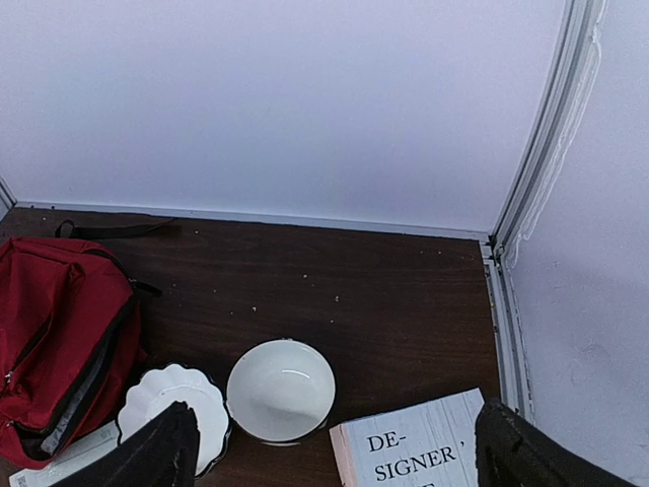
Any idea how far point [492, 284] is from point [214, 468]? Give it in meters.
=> 0.448 meters
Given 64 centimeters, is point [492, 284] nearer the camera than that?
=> yes
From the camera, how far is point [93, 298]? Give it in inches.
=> 15.5 inches
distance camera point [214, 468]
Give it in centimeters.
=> 30.9 centimeters
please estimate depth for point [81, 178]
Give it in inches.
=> 22.9 inches
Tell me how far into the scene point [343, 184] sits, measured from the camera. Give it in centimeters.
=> 51.8 centimeters
